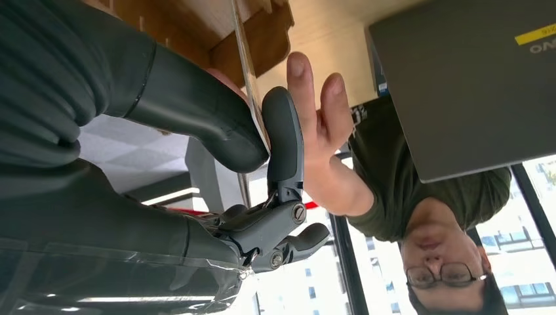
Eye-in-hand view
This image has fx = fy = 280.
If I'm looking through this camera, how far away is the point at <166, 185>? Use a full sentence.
The range from the camera to the point at <166, 185> is 352.0 cm.
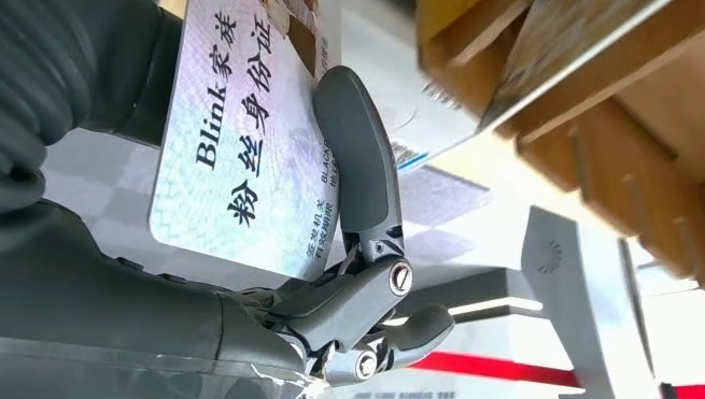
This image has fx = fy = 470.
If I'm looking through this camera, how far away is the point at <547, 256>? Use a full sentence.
The range from the camera to the point at <547, 256> is 124.5 cm.
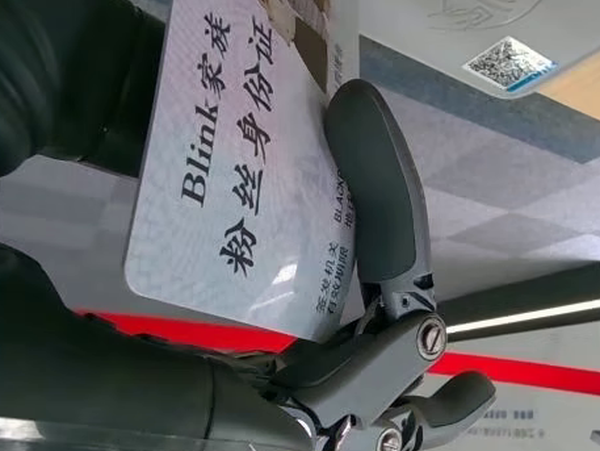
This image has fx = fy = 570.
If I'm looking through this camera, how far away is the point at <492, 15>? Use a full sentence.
The range from the camera to the point at <492, 15> is 15.9 cm.
